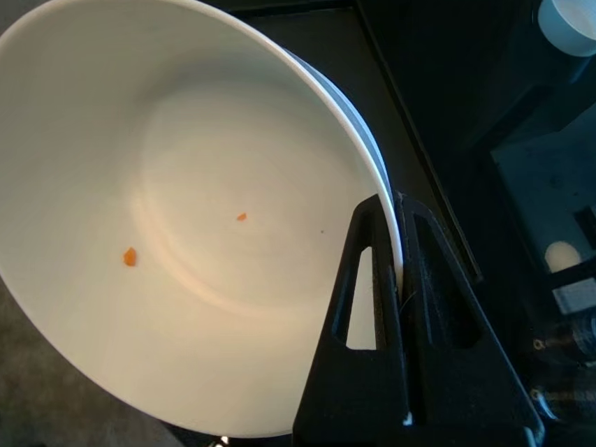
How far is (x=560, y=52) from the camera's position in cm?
56.8

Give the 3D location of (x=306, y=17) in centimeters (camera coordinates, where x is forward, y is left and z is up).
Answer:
(52.2, -1.1, 23.7)

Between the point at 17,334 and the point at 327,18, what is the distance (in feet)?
2.252

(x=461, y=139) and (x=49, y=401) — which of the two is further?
(x=49, y=401)

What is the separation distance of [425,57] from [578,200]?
248 millimetres

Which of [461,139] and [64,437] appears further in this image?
[64,437]

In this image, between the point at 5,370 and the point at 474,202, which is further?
the point at 5,370

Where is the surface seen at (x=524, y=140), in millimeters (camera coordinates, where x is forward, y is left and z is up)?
(508, -269, 99)

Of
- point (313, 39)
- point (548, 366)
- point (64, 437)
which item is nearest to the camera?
point (548, 366)

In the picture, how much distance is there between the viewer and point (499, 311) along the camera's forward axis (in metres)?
0.429

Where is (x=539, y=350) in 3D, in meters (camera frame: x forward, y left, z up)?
(0.423, -0.241, -0.127)

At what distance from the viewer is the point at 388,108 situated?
0.491m

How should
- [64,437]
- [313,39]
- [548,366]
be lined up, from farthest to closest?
[64,437], [313,39], [548,366]

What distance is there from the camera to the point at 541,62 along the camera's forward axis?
556 millimetres

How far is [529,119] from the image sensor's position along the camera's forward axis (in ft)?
1.708

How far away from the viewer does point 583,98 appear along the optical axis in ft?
1.786

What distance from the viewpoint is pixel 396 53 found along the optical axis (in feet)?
1.727

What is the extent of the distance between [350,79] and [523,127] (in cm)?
21.8

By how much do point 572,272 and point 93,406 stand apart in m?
0.726

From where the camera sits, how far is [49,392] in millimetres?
758

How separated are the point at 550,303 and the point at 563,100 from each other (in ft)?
0.894

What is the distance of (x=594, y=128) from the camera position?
0.529 meters

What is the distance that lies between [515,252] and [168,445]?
2.030 ft
